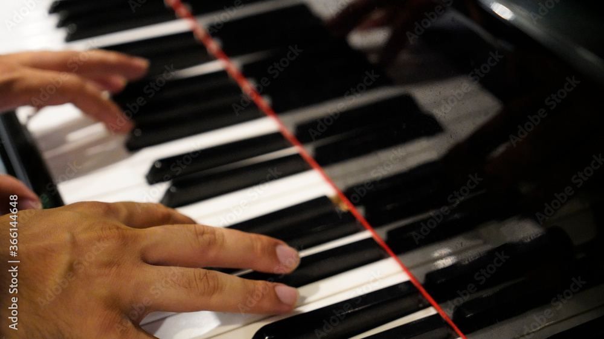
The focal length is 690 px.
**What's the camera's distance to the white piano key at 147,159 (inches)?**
~16.3 in.

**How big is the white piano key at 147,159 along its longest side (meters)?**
~0.135 m.

